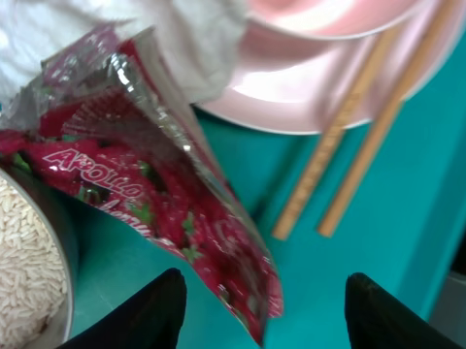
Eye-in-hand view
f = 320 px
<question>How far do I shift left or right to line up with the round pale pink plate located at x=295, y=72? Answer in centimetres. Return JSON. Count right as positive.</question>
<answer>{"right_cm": 1.5}</answer>
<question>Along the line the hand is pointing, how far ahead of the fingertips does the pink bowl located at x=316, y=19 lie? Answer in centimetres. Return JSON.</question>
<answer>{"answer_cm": 10.2}</answer>
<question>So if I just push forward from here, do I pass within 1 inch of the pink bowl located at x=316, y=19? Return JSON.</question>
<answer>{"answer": false}</answer>
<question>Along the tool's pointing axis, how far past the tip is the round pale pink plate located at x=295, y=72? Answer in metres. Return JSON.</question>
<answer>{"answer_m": 0.090}</answer>
